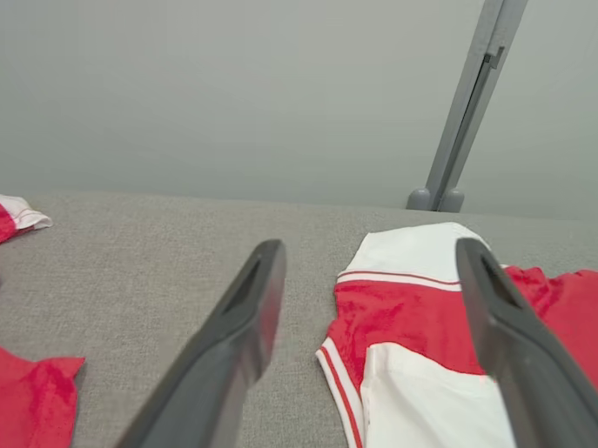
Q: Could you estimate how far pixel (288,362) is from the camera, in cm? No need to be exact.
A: It's 29 cm away.
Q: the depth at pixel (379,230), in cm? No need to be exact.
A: Estimated at 43 cm.
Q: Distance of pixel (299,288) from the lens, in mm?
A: Looks like 346 mm.
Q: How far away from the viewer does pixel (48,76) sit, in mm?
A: 603 mm.
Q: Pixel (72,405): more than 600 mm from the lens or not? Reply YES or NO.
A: NO
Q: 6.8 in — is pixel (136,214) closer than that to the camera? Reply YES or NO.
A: NO
